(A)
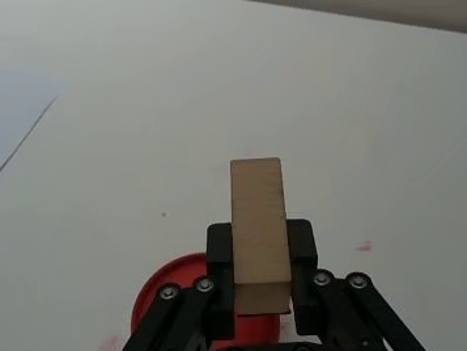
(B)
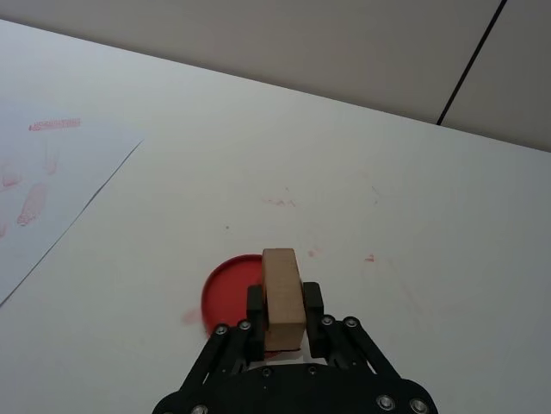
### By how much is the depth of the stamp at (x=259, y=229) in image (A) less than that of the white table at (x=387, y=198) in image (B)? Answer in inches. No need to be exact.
5 inches

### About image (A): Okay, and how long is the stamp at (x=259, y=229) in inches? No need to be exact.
~2 inches

